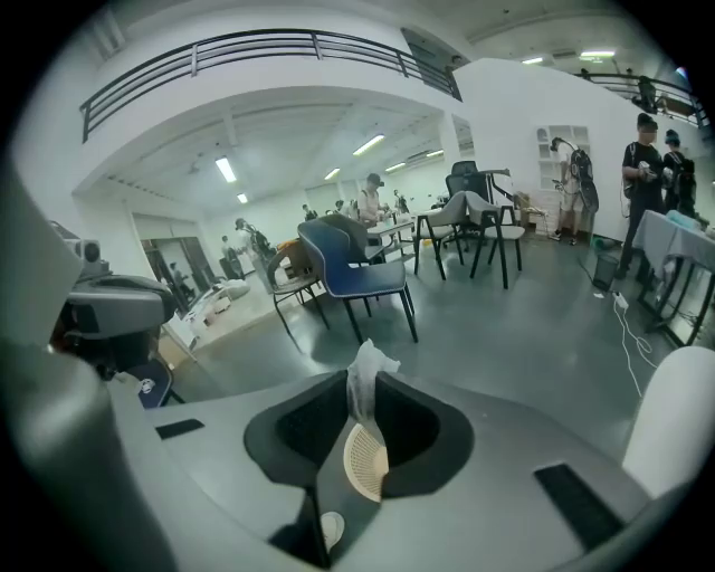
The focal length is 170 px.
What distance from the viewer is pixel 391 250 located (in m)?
2.596

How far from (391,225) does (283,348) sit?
210.8 cm

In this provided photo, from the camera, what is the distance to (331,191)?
4.852 m

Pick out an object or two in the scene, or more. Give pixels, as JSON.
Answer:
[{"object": "crumpled white tissue", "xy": [365, 375]}, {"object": "folding fan", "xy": [365, 461]}]

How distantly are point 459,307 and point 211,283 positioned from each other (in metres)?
5.872

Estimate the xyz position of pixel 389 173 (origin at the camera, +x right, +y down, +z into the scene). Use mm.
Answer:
(981, -3870, 4976)

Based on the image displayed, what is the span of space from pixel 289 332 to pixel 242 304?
2470 mm

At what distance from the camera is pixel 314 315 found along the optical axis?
1.677 m

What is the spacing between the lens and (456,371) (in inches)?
30.46

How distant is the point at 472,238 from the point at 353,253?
2.305m

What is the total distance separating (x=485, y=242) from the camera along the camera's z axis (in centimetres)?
224.8

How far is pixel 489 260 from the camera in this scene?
165.0cm

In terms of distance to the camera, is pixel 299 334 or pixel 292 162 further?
pixel 292 162

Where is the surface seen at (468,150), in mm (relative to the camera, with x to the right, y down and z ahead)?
(3786, -4846, 4284)

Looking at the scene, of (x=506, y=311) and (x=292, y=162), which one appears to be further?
(x=292, y=162)

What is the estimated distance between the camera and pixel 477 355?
31.81 inches

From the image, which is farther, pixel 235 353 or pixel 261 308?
pixel 261 308

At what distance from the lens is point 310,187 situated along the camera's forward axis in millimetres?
4718
